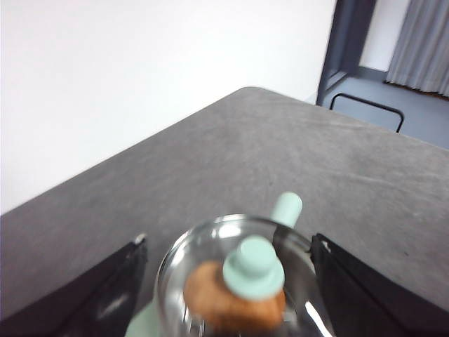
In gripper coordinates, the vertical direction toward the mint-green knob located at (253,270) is down.
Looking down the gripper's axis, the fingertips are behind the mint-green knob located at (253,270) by 0.092 m.
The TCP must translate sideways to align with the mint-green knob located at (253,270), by 0.017 m right.
